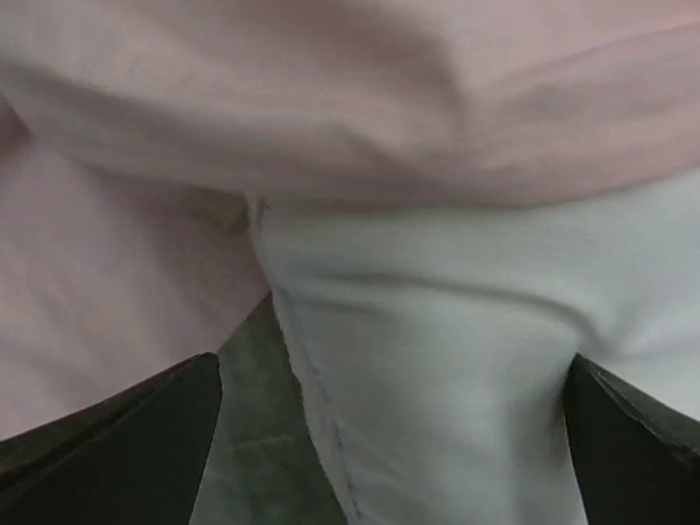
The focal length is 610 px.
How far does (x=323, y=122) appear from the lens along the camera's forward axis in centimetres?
11.8

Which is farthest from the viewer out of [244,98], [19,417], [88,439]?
[19,417]

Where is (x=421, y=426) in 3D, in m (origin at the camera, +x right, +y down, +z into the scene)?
(0.016, 0.038, 0.137)

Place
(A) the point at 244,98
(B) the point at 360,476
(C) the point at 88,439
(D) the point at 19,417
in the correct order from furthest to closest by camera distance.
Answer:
(D) the point at 19,417, (B) the point at 360,476, (A) the point at 244,98, (C) the point at 88,439

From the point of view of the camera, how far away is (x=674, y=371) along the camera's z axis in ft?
0.497

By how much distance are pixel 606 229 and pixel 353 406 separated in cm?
7.0

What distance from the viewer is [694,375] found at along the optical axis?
0.507 feet

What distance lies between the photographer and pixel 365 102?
11.7 centimetres

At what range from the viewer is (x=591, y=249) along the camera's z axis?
0.424 feet

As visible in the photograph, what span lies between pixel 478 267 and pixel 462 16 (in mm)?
49

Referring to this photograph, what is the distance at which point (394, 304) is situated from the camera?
0.424ft

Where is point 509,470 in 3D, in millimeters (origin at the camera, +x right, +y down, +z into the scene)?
(38, 50, 141)

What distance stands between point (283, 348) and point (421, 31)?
182 mm

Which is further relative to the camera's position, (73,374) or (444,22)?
(73,374)

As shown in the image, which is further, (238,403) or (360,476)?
(238,403)

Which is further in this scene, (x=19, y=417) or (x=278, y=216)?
(x=19, y=417)

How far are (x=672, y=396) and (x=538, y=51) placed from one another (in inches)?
3.95

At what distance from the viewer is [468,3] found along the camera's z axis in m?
0.112

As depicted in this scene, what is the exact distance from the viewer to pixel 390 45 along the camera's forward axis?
0.114 m

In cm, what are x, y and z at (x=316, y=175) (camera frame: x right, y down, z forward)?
(-0.6, -1.7, 12.3)

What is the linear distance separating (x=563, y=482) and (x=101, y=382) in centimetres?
17.5

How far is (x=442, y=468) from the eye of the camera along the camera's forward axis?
0.458 ft

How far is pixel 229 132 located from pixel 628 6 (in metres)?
0.083
